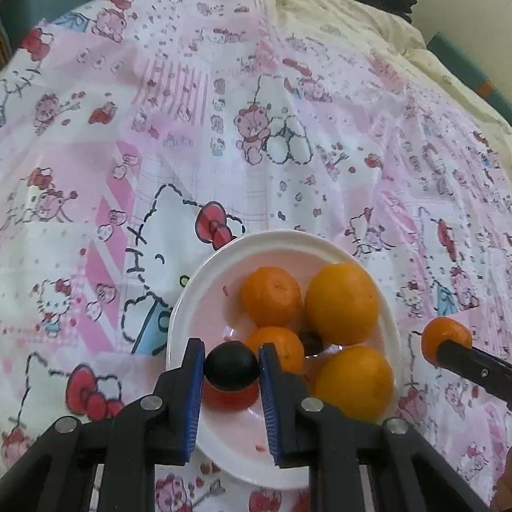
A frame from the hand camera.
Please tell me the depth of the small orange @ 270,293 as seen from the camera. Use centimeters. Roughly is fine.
Roughly 20 centimeters.
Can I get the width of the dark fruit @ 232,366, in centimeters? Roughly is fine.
2 centimeters or so.
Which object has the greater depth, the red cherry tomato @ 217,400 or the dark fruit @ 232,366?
The farther one is the red cherry tomato.
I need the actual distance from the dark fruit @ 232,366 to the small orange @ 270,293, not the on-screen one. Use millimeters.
Around 93 millimeters, point to point.
